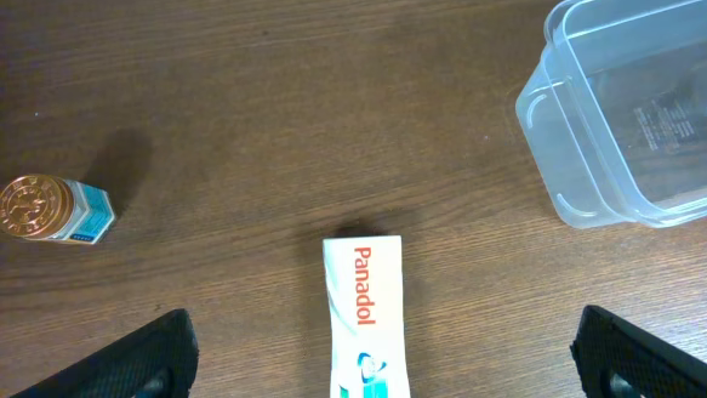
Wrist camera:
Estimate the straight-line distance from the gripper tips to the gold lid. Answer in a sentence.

The gap from the gripper tips to the gold lid is around 250 millimetres.

